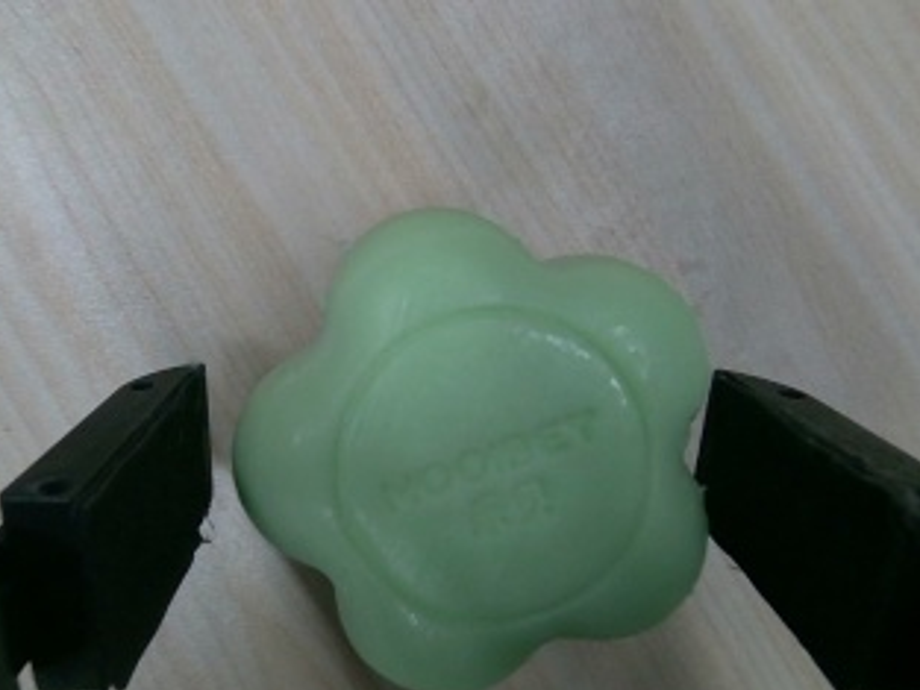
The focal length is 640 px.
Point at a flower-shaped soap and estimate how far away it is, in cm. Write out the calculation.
Pixel: (462, 474)
Endpoints: (236, 449), (680, 457)
Span in the image = √((680 − 236)² + (457 − 449)²) = 444 px
True span ≈ 5.7 cm
Depth = focal length × true span ÷ span in the image = 640 × 5.7 ÷ 444 = 8.2 cm
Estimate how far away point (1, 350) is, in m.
0.110
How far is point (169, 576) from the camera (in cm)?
7.7
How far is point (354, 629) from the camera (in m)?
0.082
